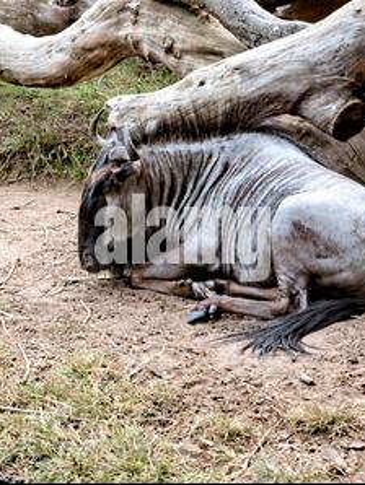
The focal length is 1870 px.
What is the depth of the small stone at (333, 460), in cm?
617.1
